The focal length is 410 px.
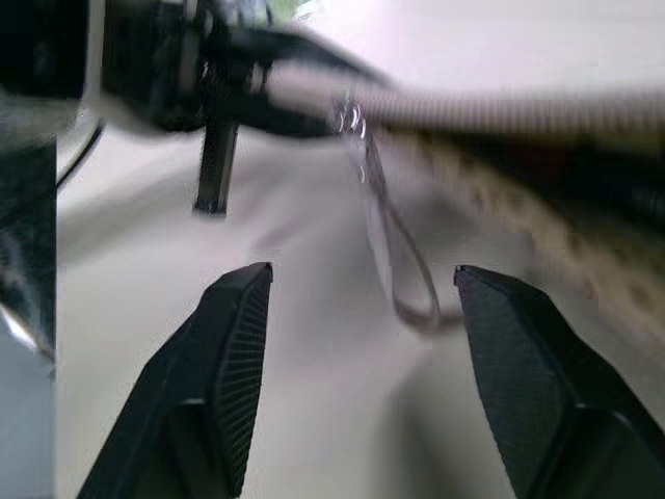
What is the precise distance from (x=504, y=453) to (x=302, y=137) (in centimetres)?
12.5

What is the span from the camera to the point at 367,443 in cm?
10.4

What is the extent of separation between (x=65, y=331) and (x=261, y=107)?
13.7 centimetres

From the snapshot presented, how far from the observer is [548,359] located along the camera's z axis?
0.06 meters

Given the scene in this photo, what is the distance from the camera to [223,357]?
64 mm

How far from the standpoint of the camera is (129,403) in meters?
0.06

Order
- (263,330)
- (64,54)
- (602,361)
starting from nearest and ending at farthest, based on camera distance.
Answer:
(602,361), (263,330), (64,54)

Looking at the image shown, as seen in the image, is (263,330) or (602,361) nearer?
(602,361)

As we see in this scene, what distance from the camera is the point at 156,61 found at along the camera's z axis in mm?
134

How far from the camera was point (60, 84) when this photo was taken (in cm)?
12.2

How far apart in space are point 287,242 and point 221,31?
3.23 inches

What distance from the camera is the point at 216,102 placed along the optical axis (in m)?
0.15

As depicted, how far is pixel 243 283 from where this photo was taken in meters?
0.08

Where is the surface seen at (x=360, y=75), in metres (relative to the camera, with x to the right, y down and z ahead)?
(0.010, -0.053, 0.125)

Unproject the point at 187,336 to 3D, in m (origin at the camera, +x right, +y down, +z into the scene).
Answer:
(-0.023, 0.015, 0.068)

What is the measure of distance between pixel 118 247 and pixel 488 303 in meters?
0.20

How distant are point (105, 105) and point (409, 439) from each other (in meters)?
0.14

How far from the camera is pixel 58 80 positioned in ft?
0.40

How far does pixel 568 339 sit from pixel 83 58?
0.15 m

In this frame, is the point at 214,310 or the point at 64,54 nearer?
the point at 214,310

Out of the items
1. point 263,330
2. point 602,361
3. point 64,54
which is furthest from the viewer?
point 64,54

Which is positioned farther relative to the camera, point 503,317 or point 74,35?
point 74,35

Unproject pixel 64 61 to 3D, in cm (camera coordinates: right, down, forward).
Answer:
(-7.8, -5.6, 12.0)
